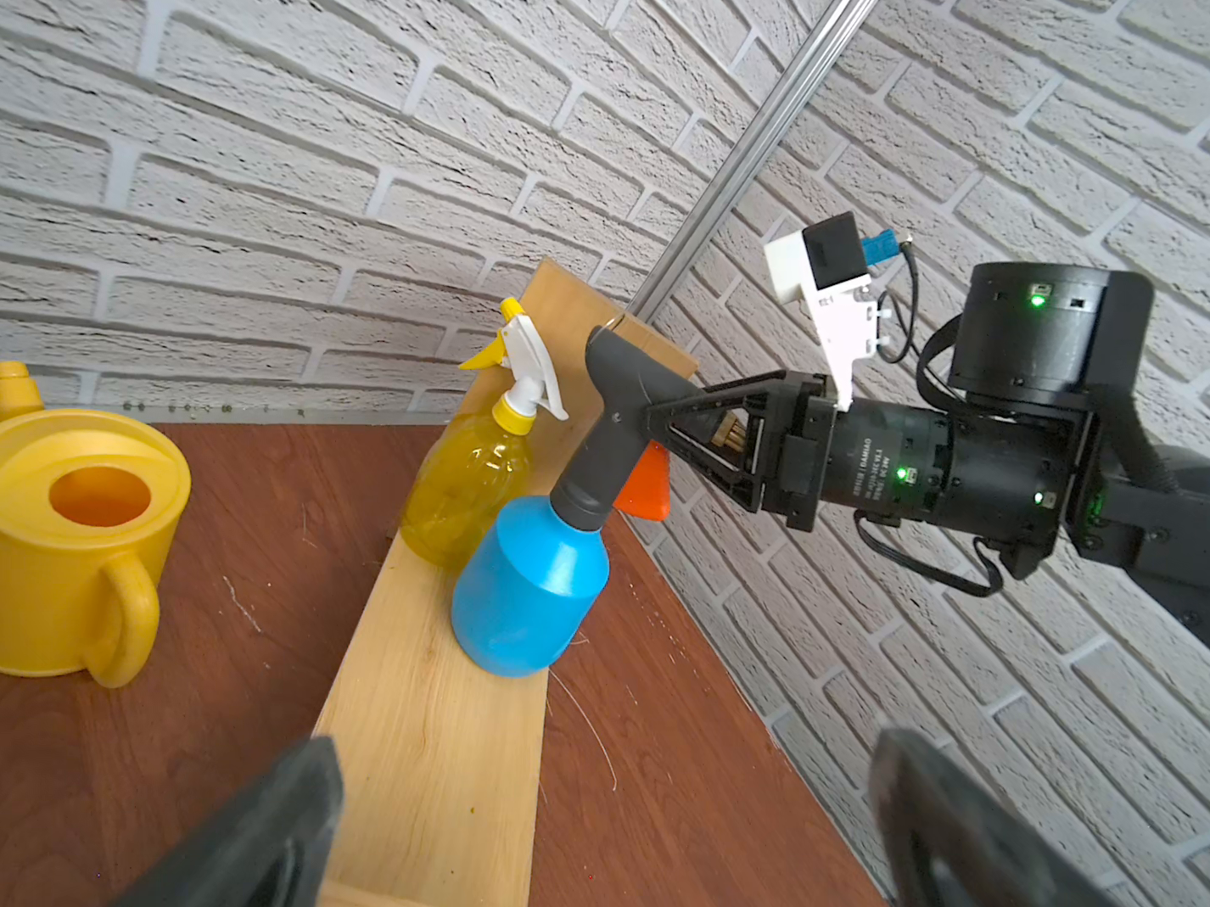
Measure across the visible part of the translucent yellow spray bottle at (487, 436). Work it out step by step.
Actual size ≈ 19.2 cm
Edge pixels: (419, 555), (542, 341)
Size in the image = √((542 − 419)² + (555 − 341)²) = 247 px
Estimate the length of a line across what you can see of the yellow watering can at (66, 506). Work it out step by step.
Actual size ≈ 14.8 cm
Edge pixels: (26, 675), (90, 411)
Size in the image = √((90 − 26)² + (675 − 411)²) = 272 px
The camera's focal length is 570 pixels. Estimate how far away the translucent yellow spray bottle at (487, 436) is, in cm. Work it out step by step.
Depth = focal length × actual size / size in the image = 570 × 19.2 / 247 = 44.3 cm
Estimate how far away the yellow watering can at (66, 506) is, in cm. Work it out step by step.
Depth = focal length × actual size / size in the image = 570 × 14.8 / 272 = 31.0 cm
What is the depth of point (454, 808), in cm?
34.8
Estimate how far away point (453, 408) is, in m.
0.779
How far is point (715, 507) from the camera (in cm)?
79.2
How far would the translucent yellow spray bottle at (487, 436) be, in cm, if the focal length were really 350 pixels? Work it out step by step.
Depth = focal length × actual size / size in the image = 350 × 19.2 / 247 = 27.2 cm
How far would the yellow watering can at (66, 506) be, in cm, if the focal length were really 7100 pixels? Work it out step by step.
Depth = focal length × actual size / size in the image = 7100 × 14.8 / 272 = 386.3 cm
